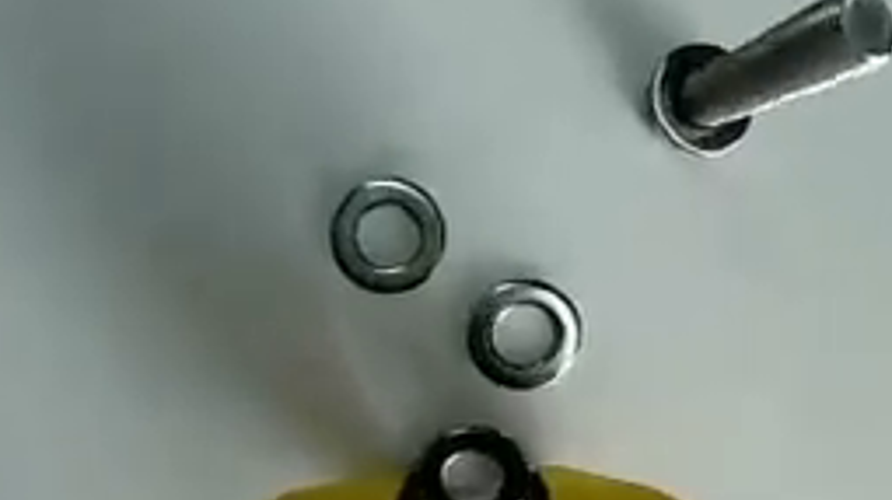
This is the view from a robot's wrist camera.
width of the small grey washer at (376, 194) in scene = 20 mm
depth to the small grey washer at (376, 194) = 126 mm
